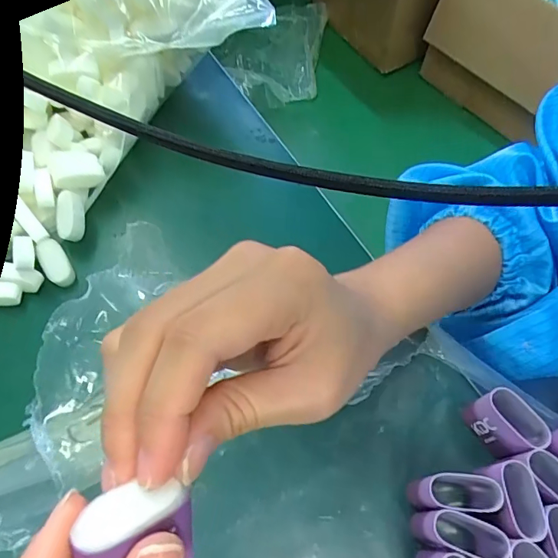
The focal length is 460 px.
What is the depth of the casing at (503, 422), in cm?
25.3
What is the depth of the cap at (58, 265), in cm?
31.0
